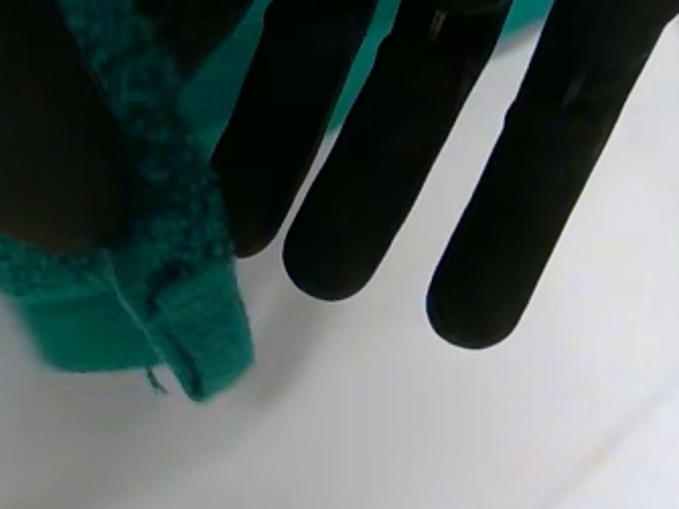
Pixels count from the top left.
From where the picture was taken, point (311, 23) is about 0.13 meters away.
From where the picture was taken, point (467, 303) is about 0.13 meters away.
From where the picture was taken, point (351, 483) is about 0.19 meters away.
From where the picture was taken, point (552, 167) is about 0.12 meters away.
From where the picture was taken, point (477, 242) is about 0.13 meters away.
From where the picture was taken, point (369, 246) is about 0.13 meters away.
